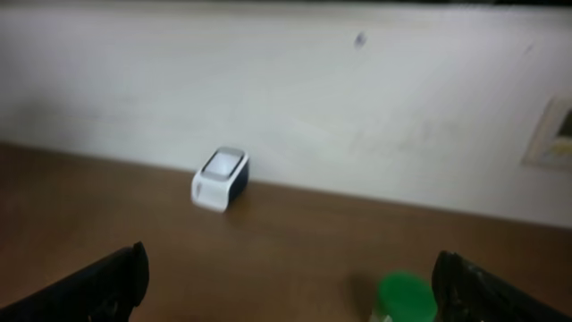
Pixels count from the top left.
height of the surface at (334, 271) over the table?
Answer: 0 inches
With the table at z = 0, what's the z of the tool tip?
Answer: 12 inches
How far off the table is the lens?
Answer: 15 inches
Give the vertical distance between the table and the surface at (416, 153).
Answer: 5 inches
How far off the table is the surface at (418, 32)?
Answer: 14 inches
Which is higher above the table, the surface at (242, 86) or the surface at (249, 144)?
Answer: The surface at (242, 86)
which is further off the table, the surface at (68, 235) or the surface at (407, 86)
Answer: The surface at (407, 86)
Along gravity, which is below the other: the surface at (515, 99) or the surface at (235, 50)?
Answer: The surface at (515, 99)
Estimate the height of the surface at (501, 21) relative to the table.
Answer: 15 inches
